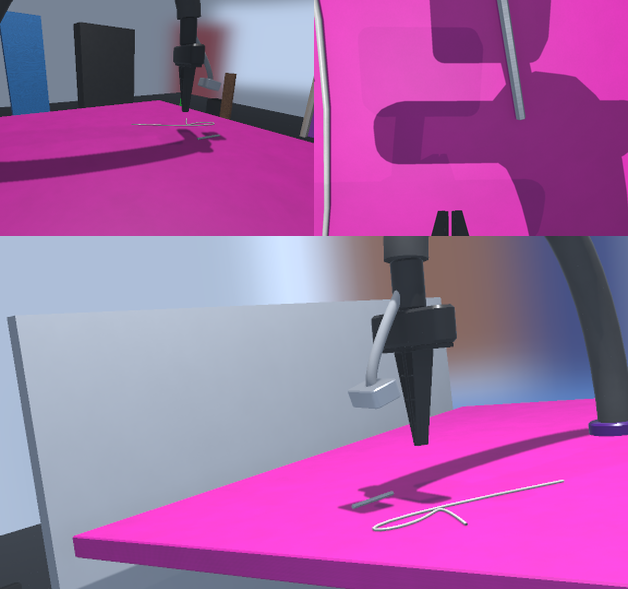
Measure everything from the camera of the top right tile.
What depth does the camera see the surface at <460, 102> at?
Depth: 13.0 cm.
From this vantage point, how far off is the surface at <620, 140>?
Approximately 14.8 cm.
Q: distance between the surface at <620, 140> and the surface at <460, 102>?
My estimate is 11.0 cm.
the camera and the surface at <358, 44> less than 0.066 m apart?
no
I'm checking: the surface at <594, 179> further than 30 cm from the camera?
no
